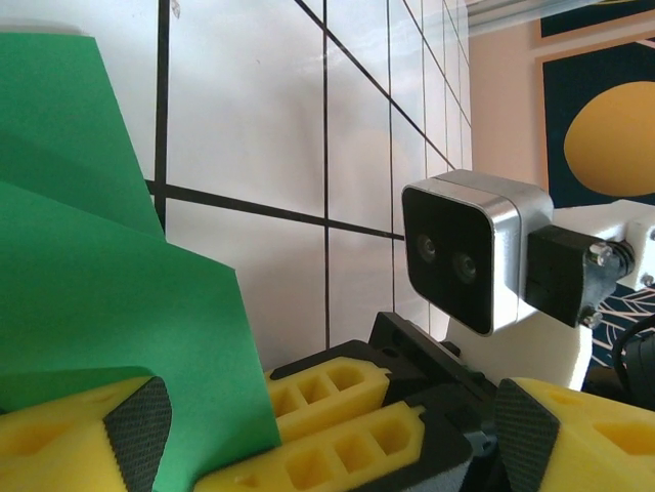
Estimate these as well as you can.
### nearer the camera? the point at x=347, y=336 or the point at x=44, y=302
Format: JSON
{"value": "point at x=44, y=302"}

### What distance is there between the paper located at x=92, y=288 and the point at x=178, y=219, in mm? Format: JSON
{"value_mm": 44}

### distance camera the point at x=138, y=443
Report lengths in mm. Format: JSON
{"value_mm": 82}

### How far does the camera sit from the paper located at x=92, y=288, in mm? Format: JSON
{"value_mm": 79}

### i need the depth for the point at x=362, y=204
Report lengths in mm. Format: JSON
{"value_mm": 244}

### For this image, determine the depth of the point at x=530, y=36. Report lengths in mm. Format: JSON
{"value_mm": 689}

### Give me the direct distance from the point at x=347, y=336 to the point at x=44, y=302. Report lengths in mm. Format: JSON
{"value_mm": 163}

### What's the distance to the point at x=178, y=219 from the camera position, in mm? Format: JSON
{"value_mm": 120}

